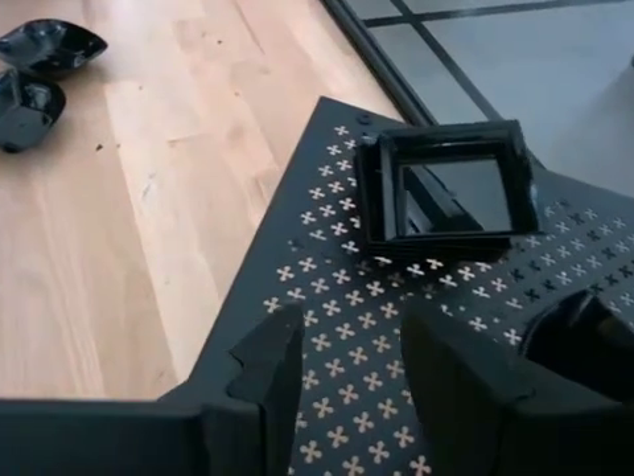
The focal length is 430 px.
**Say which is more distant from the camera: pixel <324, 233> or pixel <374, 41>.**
Pixel <374, 41>

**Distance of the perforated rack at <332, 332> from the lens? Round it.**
Approx. 18 cm

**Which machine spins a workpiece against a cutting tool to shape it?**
A lathe

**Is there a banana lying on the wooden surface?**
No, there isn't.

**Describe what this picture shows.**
A gripper is held over a dark panel with a pattern of small cross-shaped marks, with glossy black square items on it and more black dishes on a light wooden surface nearby.

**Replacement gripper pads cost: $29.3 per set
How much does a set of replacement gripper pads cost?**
A set of replacement gripper pads costs $29.3.

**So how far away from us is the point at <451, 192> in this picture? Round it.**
Approx. 19 cm

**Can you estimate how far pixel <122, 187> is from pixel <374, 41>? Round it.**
Approx. 35 cm

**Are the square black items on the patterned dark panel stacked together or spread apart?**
They are stacked together.

